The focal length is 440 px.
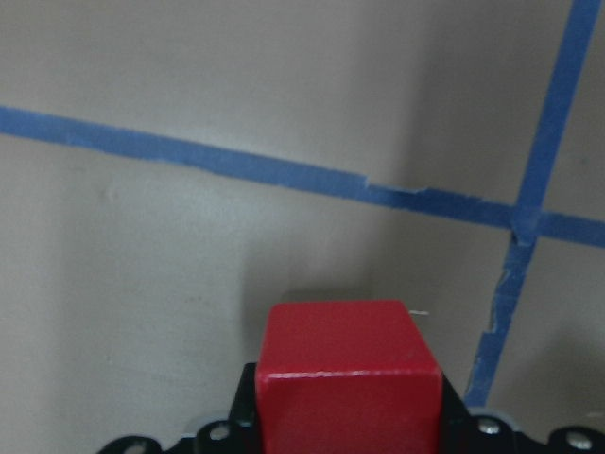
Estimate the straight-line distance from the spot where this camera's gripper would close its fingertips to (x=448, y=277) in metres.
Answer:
0.059

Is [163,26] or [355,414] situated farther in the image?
[163,26]

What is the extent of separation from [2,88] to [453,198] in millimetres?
169

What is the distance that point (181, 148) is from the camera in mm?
161

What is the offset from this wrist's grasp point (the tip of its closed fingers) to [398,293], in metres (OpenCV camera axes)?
(0.024, -0.032, 0.011)

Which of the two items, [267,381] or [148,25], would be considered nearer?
[267,381]

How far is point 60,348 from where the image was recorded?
7.00 inches

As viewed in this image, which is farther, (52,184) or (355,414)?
(52,184)

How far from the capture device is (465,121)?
0.518ft

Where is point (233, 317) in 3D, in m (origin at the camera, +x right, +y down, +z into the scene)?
(-0.029, 0.035, 0.174)

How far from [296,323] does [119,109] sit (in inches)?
3.91

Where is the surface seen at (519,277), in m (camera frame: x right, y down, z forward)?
(0.083, 0.019, 0.170)

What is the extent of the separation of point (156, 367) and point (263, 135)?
10.3cm

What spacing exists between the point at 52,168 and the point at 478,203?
0.523 feet

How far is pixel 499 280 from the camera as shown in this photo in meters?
0.170

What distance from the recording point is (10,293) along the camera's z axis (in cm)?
17.3

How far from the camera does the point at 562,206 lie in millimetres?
164

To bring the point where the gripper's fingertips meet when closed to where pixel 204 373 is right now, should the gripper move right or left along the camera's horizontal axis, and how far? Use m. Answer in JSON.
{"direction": "left", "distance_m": 0.053}

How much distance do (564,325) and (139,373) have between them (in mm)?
172

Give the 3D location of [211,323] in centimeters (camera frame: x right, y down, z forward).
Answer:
(-3.7, 3.8, 17.5)

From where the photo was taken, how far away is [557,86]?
0.509 ft

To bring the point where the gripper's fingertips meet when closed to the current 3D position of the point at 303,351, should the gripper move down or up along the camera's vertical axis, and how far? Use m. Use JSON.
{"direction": "up", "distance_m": 0.022}

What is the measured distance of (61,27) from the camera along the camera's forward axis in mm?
153

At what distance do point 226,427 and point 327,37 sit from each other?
0.127 m

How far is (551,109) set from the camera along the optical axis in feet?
0.515
